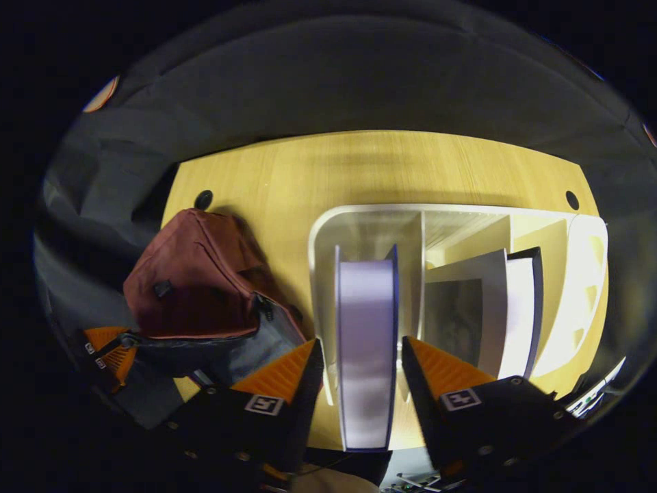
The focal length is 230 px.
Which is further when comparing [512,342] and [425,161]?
[425,161]

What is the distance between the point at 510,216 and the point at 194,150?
56.4cm

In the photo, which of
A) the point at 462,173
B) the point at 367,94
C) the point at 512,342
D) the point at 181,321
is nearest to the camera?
the point at 512,342

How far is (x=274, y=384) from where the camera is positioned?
0.280 feet

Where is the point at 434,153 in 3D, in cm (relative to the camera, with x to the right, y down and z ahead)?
(19.2, -20.1, 34.4)

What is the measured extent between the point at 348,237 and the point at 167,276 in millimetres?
292

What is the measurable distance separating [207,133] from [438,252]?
0.468 m

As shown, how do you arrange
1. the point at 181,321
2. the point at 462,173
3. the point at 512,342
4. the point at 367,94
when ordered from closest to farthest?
the point at 512,342 < the point at 367,94 < the point at 181,321 < the point at 462,173

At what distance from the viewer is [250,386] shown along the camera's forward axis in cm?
8.1

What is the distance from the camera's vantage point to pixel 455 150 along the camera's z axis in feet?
1.106

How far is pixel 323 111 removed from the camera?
0.269 m

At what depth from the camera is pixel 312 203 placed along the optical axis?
1.201 ft

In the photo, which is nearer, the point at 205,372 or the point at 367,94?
the point at 367,94

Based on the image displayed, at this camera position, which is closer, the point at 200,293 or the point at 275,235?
the point at 200,293

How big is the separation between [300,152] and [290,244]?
20.7 cm

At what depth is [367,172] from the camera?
359 millimetres

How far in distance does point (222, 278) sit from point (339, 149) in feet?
1.045

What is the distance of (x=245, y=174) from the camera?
1.335ft

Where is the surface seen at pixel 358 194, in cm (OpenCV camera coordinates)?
(4.8, -9.8, 35.5)

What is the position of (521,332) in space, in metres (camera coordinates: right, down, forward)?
(0.107, 0.055, 0.078)

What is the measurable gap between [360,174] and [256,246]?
0.750 feet

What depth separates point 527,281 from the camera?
0.279ft

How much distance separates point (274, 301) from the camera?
0.276 meters
